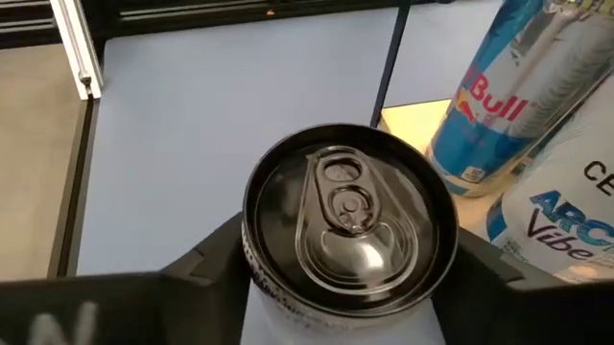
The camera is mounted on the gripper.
Between the spot at pixel (564,100) and the spot at pixel (246,88), the more distant from the lens is the spot at pixel (246,88).
The distance between the lens and the spot at pixel (199,235) is 9.3 in.
Taking depth into account, the spot at pixel (423,13) and the spot at pixel (229,255) are 18.8 in apart.
The spot at pixel (461,316) appears at a camera distance of 3.0 in.
Comparing the spot at pixel (423,13) and the spot at pixel (366,198), the smaller distance from the camera belongs to the spot at pixel (366,198).
Seen from the camera, the spot at pixel (229,255) lies at a depth of 2.9 in.
A straight line from the spot at pixel (246,88) to the spot at pixel (366,198) would be 10.8 in long.
